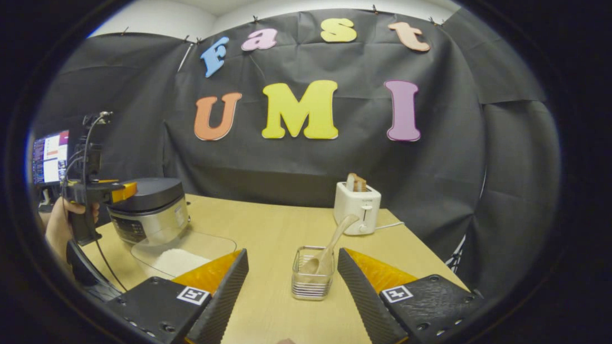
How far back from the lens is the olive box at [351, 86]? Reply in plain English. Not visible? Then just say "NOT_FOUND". NOT_FOUND
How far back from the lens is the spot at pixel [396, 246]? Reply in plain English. The spot at pixel [396, 246] is at a depth of 0.472 m.
